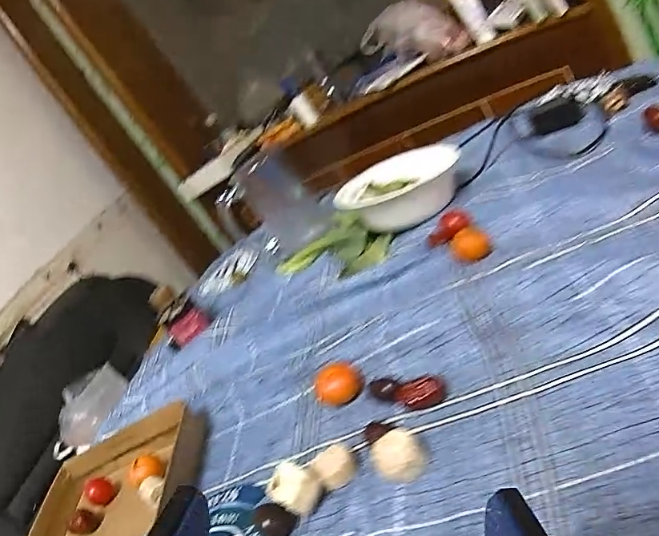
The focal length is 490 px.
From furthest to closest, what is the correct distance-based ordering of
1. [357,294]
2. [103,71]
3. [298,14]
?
[103,71], [298,14], [357,294]

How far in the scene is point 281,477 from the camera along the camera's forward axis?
28.0cm

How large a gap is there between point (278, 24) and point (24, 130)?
41.54 inches

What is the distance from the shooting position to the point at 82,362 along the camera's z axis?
51.19 inches

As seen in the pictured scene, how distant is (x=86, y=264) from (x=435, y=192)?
151.1cm

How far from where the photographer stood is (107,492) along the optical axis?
42.4cm

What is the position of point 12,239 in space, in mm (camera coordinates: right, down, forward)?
(-1094, -149, 1460)

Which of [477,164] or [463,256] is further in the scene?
[477,164]

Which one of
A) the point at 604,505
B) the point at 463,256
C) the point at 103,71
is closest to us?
the point at 604,505

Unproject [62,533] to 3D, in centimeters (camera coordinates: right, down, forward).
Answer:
(-29.5, 26.9, 41.6)

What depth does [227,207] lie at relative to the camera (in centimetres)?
64.9

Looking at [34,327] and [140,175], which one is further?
[140,175]

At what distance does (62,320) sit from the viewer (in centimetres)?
134.7

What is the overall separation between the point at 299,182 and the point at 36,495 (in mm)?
1050

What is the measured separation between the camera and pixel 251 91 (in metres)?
1.46

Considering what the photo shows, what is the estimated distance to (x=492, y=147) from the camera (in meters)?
0.63

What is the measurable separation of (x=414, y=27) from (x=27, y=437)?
4.596 ft

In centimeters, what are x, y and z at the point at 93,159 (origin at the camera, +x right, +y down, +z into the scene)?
(-94.2, -47.5, 180.1)

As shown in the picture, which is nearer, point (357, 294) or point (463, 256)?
point (463, 256)

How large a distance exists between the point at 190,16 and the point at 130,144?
0.52m

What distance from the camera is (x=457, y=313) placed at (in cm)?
36.5

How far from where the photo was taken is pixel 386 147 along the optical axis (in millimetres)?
1144

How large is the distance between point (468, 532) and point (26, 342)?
1456 millimetres
